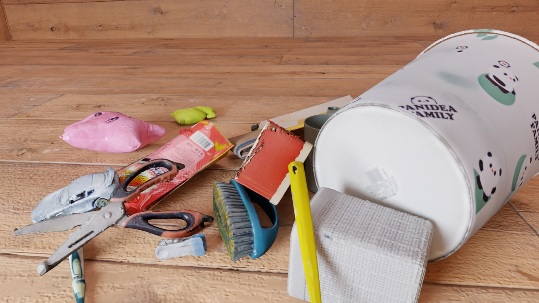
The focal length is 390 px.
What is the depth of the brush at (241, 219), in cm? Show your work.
Opposite edges: (233, 179), (233, 260)
Real size across the line of sight ≈ 10.0 cm
Size in the image = 260 − 179 = 81 px
Depth = focal length × real size / size in the image = 390 × 10.0 / 81 = 48.1 cm
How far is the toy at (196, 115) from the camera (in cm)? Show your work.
Opposite edges: (171, 116), (215, 110)
Real size across the line of sight ≈ 10.4 cm
Size in the image = √((215 − 171)² + (116 − 110)²) = 44 px
Depth = focal length × real size / size in the image = 390 × 10.4 / 44 = 92.2 cm
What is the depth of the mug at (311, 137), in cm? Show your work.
Opposite edges: (332, 106), (309, 190)
Real size across the line of sight ≈ 13.6 cm
Size in the image = √((332 − 309)² + (190 − 106)²) = 87 px
Depth = focal length × real size / size in the image = 390 × 13.6 / 87 = 61.0 cm
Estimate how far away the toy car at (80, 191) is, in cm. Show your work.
Opposite edges: (31, 213), (120, 183)
Real size across the line of sight ≈ 12.5 cm
Size in the image = √((120 − 31)² + (213 − 183)²) = 94 px
Depth = focal length × real size / size in the image = 390 × 12.5 / 94 = 51.9 cm
